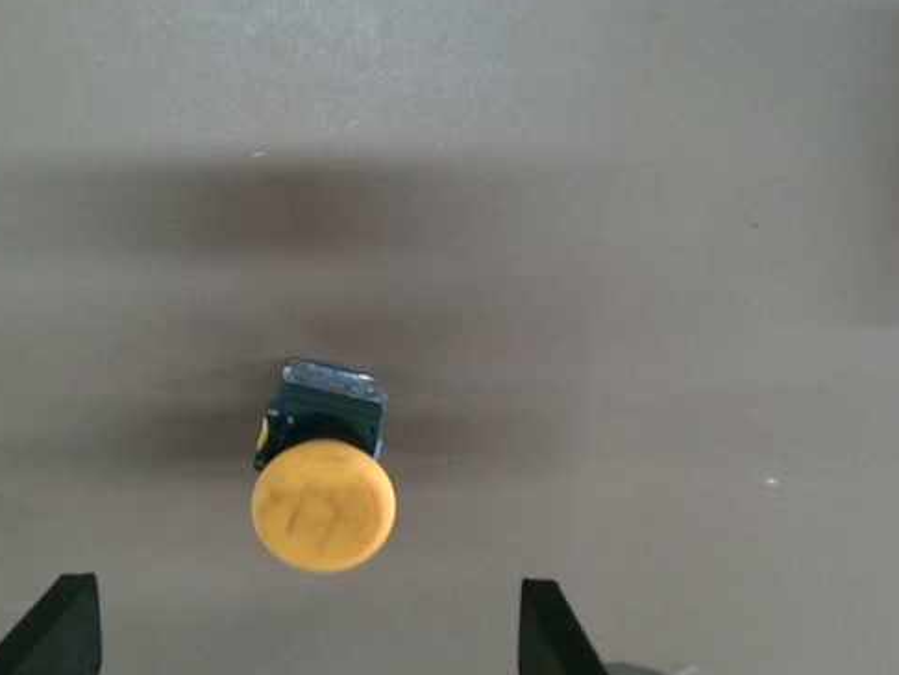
(1) Is the gripper going to be short of the yellow button near <320, 509> even after moving 0.014 m in the direction it points?
A. Yes
B. No
Solution: A
(2) In the wrist camera, up or down from the end effector centerline, how far is the yellow button near <320, 509>?
Solution: Up by 0.011 m
